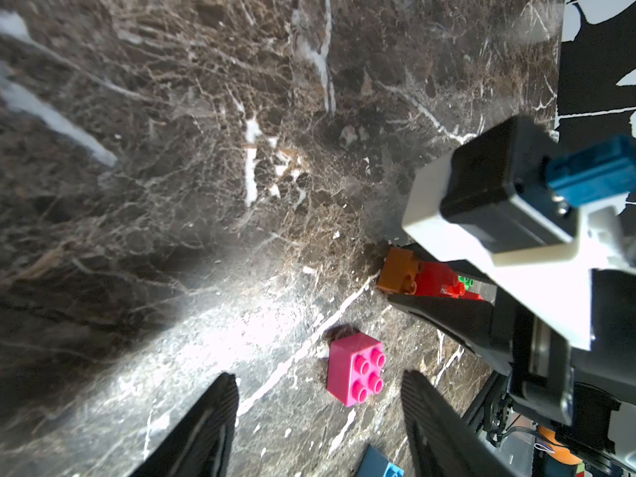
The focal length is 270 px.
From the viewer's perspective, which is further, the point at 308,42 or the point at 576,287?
the point at 308,42

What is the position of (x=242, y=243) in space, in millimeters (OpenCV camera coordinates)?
(-37, 2, 130)

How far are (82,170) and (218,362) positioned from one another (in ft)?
0.30

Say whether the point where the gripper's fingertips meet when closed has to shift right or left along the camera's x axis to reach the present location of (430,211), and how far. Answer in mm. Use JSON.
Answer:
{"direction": "right", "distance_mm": 42}

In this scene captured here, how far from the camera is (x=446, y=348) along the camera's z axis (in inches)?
12.04

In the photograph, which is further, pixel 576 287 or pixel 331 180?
pixel 331 180

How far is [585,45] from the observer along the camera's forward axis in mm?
539

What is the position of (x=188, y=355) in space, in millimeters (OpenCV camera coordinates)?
(-58, 48, 120)

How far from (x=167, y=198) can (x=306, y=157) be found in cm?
7.4

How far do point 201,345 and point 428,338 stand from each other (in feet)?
0.75

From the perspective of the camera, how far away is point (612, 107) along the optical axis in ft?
1.75

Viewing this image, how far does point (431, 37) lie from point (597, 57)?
59.0cm

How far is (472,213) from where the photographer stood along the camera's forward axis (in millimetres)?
84

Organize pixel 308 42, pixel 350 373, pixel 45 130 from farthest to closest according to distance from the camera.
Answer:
1. pixel 350 373
2. pixel 308 42
3. pixel 45 130

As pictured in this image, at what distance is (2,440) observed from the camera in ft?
0.28

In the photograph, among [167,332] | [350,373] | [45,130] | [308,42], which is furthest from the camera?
[350,373]

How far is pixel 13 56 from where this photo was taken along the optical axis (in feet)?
0.25

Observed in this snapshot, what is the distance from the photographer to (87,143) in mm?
89

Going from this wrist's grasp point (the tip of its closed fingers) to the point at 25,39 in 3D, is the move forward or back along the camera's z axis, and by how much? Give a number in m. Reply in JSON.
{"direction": "back", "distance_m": 0.019}

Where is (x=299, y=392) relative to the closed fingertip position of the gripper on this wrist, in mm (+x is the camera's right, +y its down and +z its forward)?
(-11, 40, 70)

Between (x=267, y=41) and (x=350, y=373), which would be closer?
(x=267, y=41)

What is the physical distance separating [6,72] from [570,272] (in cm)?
18.3

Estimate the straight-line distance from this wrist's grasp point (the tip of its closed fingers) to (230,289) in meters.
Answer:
0.06

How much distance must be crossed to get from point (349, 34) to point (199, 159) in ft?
0.39

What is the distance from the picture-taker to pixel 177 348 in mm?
116

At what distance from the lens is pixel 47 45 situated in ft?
0.26

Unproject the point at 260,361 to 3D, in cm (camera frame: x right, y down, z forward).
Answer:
(-3.1, 6.1, 14.5)
